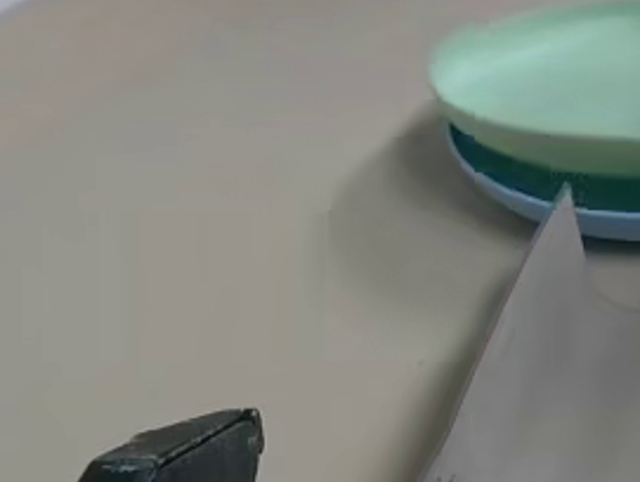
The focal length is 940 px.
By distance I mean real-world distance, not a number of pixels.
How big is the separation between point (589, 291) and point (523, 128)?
0.071 meters

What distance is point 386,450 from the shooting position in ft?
0.960

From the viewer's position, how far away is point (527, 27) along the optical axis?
48.0cm

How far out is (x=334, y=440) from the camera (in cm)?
30.0

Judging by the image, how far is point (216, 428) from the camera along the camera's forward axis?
0.309 ft

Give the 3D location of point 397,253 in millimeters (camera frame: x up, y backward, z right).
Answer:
(-5, -373, 32)

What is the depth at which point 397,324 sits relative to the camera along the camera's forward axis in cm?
34.0

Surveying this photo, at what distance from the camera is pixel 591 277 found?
1.110 ft

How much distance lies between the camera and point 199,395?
0.332 meters

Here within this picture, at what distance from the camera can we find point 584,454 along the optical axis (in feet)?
0.884

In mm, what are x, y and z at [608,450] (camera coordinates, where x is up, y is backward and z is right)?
(-63, -269, 87)

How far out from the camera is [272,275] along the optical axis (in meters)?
0.380

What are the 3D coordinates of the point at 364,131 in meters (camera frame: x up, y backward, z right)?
(0.053, -0.462, 0.023)
